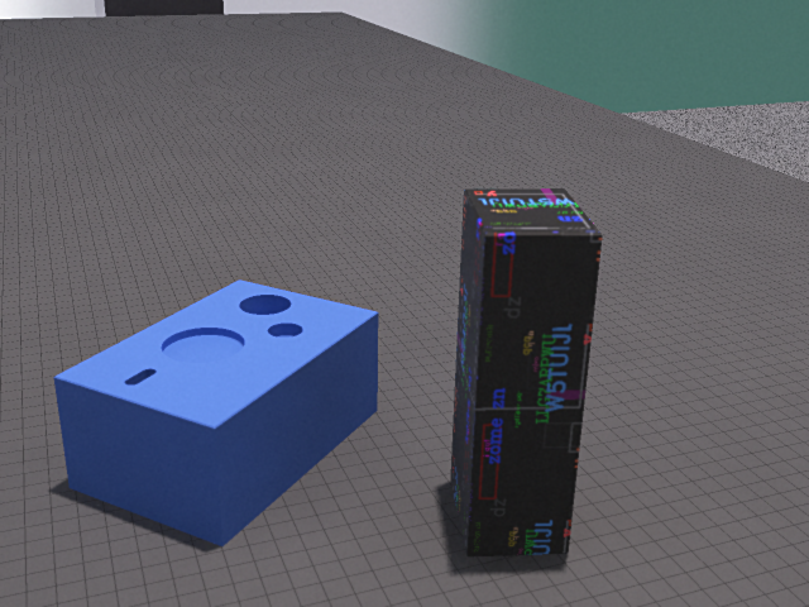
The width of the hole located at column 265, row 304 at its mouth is 24 mm.
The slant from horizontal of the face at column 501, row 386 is 90 degrees.
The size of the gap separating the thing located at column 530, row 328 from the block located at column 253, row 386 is 57 mm.
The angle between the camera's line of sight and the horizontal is 23 degrees.
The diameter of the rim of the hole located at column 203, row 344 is 35 mm.
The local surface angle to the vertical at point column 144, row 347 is 90 degrees.
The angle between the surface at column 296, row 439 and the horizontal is 90 degrees.
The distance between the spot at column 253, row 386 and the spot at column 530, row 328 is 115 mm.
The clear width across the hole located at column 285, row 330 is 16 mm.
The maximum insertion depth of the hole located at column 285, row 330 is 6 mm.
